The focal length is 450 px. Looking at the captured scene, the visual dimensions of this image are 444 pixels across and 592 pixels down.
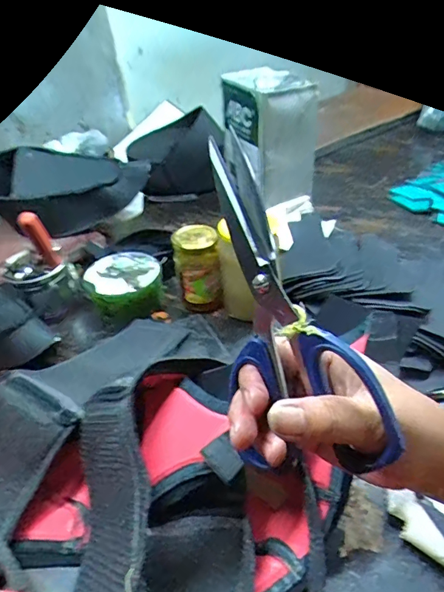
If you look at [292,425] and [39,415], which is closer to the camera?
[292,425]

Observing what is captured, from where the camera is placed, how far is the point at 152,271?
0.610 m

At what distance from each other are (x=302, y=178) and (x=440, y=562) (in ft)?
1.981

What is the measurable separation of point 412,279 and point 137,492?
50.0cm

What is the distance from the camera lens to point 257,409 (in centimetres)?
24.4

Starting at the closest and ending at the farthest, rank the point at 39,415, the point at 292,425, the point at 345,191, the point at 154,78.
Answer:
1. the point at 292,425
2. the point at 39,415
3. the point at 345,191
4. the point at 154,78

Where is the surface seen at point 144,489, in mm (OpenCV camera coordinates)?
(-57, 143, 330)

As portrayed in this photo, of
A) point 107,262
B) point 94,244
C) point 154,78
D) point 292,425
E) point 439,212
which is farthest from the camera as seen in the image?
point 154,78

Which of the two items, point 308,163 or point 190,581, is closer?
point 190,581

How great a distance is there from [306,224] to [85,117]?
924mm

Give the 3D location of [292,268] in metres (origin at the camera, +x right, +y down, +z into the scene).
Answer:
(0.129, -0.051, 0.825)

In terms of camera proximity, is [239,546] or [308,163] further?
[308,163]

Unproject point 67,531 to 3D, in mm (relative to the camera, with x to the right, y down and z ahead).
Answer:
(-135, 206, 393)

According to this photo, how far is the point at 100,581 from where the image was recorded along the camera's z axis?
0.336 m

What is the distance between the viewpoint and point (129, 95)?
1.447 m

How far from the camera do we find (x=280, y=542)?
1.216ft

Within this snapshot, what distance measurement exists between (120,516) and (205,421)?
95mm

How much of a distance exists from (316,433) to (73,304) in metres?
0.496

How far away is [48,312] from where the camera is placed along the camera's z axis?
0.608 metres

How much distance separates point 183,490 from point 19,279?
1.249 feet

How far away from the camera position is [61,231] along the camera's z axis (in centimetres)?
73.2

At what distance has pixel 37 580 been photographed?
1.228ft

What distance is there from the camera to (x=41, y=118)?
51.27 inches
